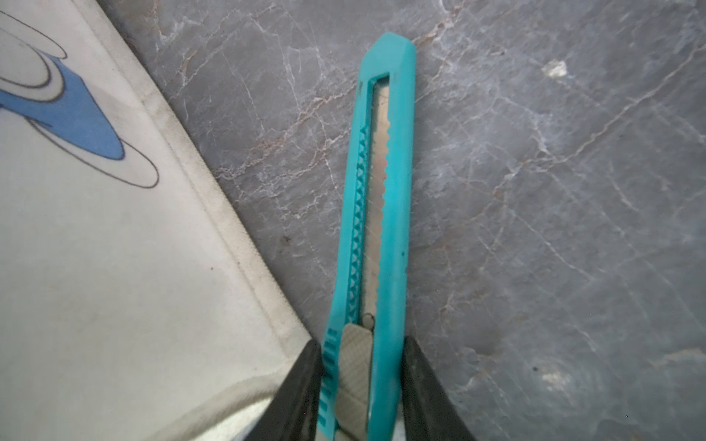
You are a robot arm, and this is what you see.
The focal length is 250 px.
- sensor-to-pixel (606, 237) distance: 3.1 inches
- pixel (298, 204) depth: 4.4 inches
- depth at the teal art knife at (386, 191): 3.5 inches
- pixel (601, 208) distance from viewpoint: 3.1 inches
- pixel (445, 298) depth (from camera): 3.6 inches
- pixel (323, 168) depth estimate: 4.2 inches
- pixel (338, 390) depth: 3.2 inches
- pixel (544, 27) range from camera: 3.4 inches
